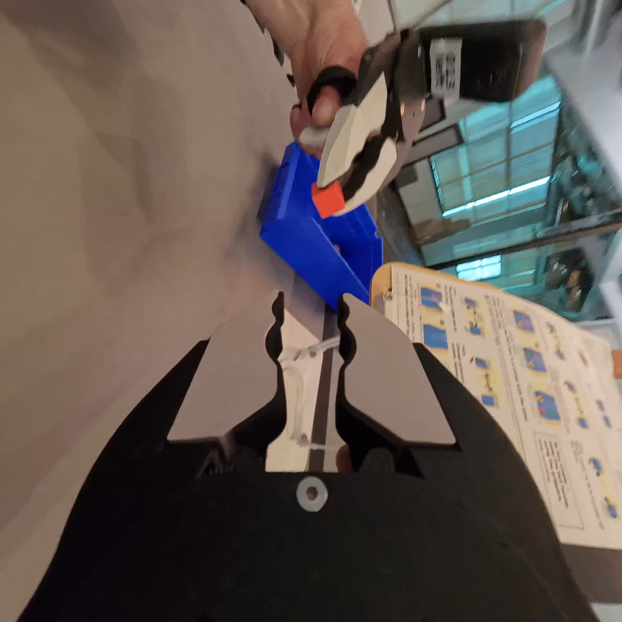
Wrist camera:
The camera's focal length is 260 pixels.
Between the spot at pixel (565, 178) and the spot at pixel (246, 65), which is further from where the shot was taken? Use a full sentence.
When the spot at pixel (246, 65) and the spot at pixel (565, 178) are compared by camera distance, the farther is the spot at pixel (565, 178).
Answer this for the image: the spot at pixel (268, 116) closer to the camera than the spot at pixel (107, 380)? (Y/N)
N
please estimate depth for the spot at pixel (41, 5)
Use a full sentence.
From where the picture was taken, the spot at pixel (41, 5) is about 218 millimetres away.
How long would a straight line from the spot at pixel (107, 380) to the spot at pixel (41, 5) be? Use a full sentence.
Taking depth into account, the spot at pixel (107, 380) and the spot at pixel (41, 5) are 318 millimetres apart.
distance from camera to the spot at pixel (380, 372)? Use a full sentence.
The camera is separated from the spot at pixel (380, 372) by 82 millimetres.
